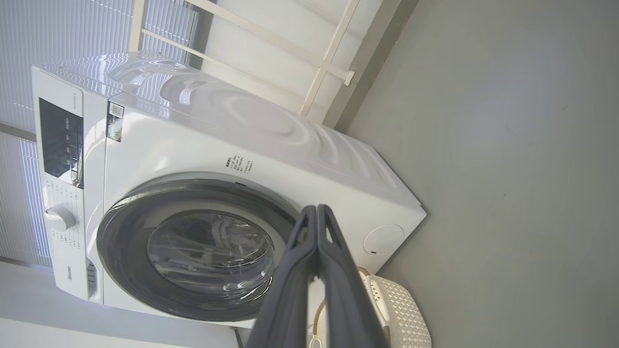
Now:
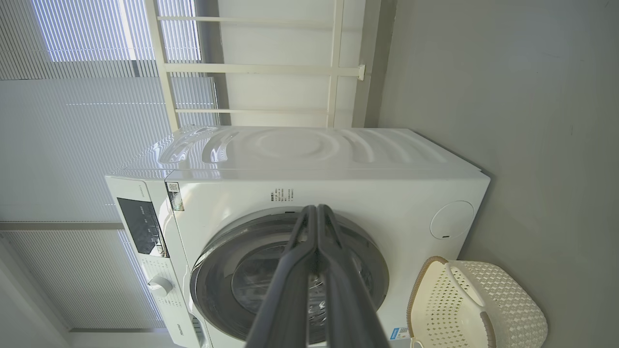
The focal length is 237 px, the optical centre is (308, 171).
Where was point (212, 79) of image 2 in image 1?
[196, 15]
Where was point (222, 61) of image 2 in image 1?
[215, 1]
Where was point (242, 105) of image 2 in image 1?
[219, 56]
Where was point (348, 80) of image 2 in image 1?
[334, 80]
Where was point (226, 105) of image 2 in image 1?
[202, 49]
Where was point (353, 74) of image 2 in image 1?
[340, 76]
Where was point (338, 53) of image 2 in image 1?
[335, 50]
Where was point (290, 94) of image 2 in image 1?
[274, 68]
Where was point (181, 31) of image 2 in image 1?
out of view
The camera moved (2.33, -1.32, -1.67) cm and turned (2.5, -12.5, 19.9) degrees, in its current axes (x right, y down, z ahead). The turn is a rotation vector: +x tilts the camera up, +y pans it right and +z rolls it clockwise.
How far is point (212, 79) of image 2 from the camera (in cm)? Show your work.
Same point in image 1: (196, 15)
Lens distortion: small
Without the rotation = (196, 15) rotated by (-2.5, 12.5, -19.9) degrees = (217, 76)
Shift in x = 217 - 212 = 5 px, too small to triangulate
Depth ≈ 104.0 cm
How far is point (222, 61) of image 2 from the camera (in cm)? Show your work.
Same point in image 1: (215, 1)
Lens distortion: small
Without the rotation = (215, 1) rotated by (-2.5, 12.5, -19.9) degrees = (227, 57)
Shift in x = 227 - 222 = 5 px, too small to triangulate
Depth ≈ 101.7 cm
